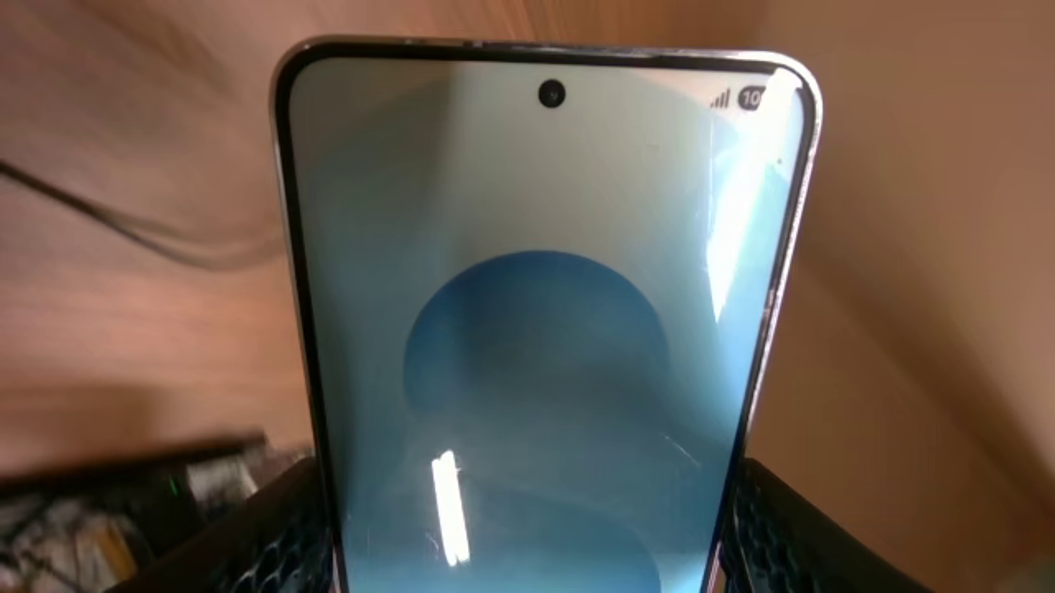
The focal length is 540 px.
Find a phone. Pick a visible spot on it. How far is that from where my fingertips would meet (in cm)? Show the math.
Where the fingertips would meet: at (523, 486), depth: about 9.5 cm
Phone: at (544, 191), depth: about 7.2 cm
Forward = object depth - fingertip depth = 7.2 - 9.5 = -2.3 cm
Right of the fingertips: about 0.3 cm
Down from the fingertips: about -4.8 cm
Total distance = sqrt(forward^2 + right^2 + down^2) = sqrt((-2.3)^2 + 0.3^2 + (-4.8)^2) = 5.3 cm
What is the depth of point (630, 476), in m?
0.089
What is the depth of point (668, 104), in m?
0.067
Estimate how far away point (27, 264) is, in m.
0.255
